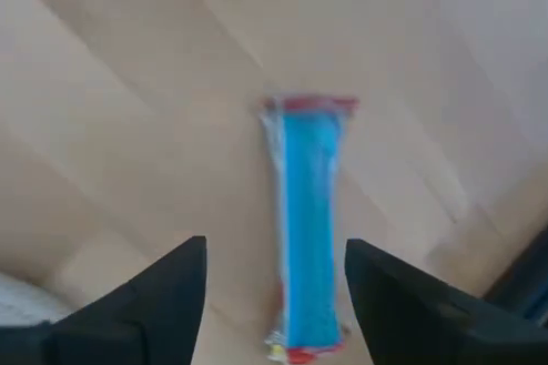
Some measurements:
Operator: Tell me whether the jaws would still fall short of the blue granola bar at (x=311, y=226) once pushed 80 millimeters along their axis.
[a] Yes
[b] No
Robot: [b] No
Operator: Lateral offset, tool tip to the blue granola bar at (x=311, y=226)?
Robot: Right by 2.0 centimeters
